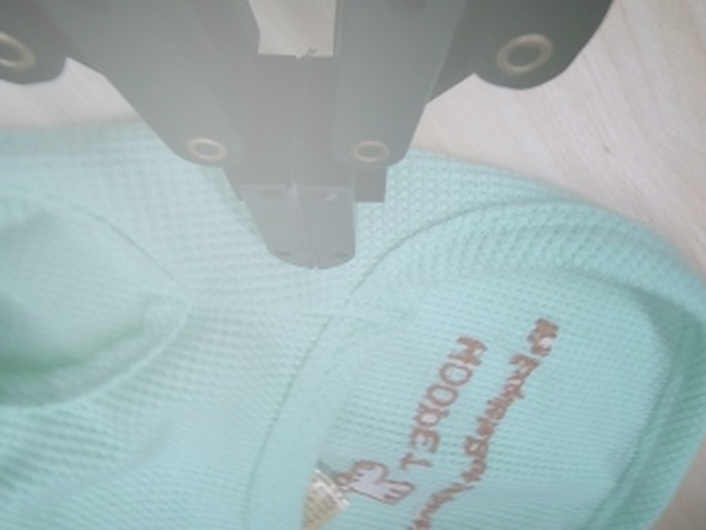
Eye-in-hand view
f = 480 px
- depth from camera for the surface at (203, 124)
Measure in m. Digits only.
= 0.066
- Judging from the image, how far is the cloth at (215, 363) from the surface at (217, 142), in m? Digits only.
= 0.050
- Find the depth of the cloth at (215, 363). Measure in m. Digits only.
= 0.100
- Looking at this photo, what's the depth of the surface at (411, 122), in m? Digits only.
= 0.064
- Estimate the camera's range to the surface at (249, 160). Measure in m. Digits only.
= 0.075
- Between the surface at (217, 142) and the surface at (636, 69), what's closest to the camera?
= surface at (217, 142)
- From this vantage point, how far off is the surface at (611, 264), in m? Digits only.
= 0.096
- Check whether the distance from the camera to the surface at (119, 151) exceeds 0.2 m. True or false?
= false
